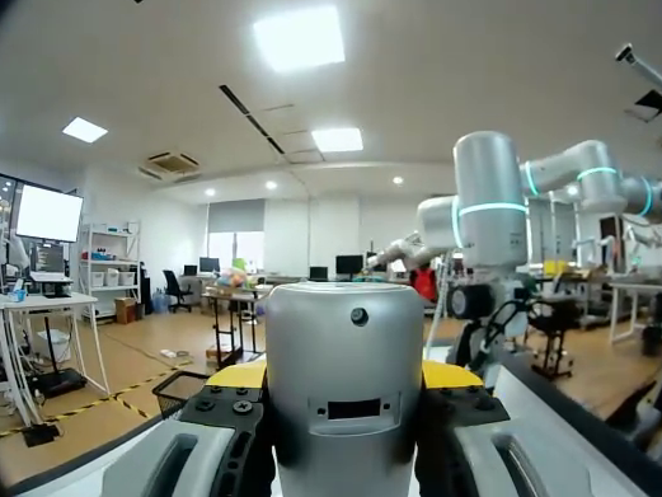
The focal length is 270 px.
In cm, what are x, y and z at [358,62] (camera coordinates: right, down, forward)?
(20.7, -155.7, 185.9)

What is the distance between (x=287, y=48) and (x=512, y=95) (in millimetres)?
2186

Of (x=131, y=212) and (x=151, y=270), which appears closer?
(x=131, y=212)

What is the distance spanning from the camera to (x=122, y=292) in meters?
3.607

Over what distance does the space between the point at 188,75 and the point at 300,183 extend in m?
3.081

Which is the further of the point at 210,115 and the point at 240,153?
the point at 240,153

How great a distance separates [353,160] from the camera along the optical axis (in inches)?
158.20

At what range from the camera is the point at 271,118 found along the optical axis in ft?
9.029

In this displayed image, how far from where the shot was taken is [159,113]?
2.245m

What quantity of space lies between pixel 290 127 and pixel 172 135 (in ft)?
5.125

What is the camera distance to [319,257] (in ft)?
16.239

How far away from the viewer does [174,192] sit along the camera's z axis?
4716 mm

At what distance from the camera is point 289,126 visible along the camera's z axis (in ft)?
9.764

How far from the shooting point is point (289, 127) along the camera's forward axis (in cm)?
299.8

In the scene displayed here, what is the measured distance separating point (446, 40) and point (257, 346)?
364.6 cm

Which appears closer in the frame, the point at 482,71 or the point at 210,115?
the point at 482,71

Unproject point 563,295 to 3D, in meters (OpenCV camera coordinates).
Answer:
(1.911, 0.398, 1.584)

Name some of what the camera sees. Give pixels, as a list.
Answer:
- probe [343, 442]
